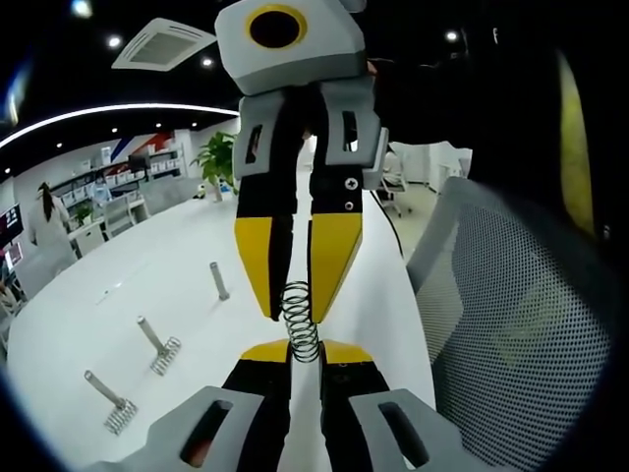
Operator: From where this photo was taken, how far away is the spot at (337,229)? Use a full sentence.
Robot: The depth of the spot at (337,229) is 82 mm.
Operator: What's the as-the-crow-flies distance from the spot at (200,164) to the spot at (198,322)? Use a full sentence.
Robot: A string stretched from the spot at (200,164) to the spot at (198,322) would measure 744 mm.
Operator: How far into the scene is the spot at (198,322), counting from the camera? Use a full sentence.
Robot: From the viewpoint of this photo, the spot at (198,322) is 236 mm away.
